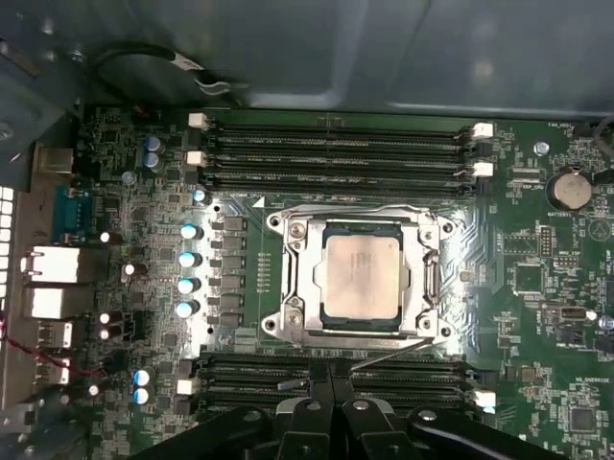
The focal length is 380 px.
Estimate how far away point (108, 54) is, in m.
0.154
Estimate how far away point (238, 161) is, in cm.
20.7
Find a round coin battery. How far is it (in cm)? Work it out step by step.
Location: (569, 189)
Endpoints: (553, 206), (585, 174)
Apparent size = √((585 − 553)² + (206 − 174)²) = 45 px
Physical size ≈ 2.4 cm
Distance from the camera = focal length × physical size / apparent size = 380 × 2.4 / 45 = 20.3 cm
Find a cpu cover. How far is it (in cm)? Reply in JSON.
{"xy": [420, 272], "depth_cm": 19.9}
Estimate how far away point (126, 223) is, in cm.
20.8
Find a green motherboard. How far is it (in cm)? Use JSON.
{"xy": [537, 326], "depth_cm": 20.4}
